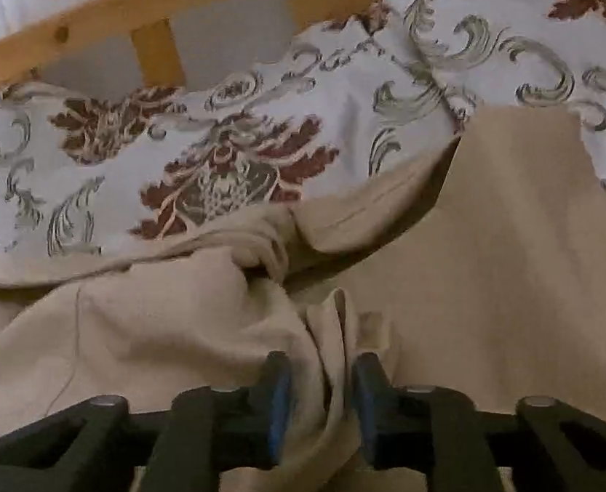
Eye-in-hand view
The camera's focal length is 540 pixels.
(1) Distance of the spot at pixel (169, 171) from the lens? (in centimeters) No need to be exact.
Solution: 43 cm
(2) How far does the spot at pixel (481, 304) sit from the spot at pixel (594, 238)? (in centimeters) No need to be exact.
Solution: 5 cm
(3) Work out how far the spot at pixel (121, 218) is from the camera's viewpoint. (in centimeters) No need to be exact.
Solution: 41 cm
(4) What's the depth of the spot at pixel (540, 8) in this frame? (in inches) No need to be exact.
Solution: 14 in
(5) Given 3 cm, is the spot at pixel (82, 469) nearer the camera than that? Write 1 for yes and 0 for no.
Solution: 0
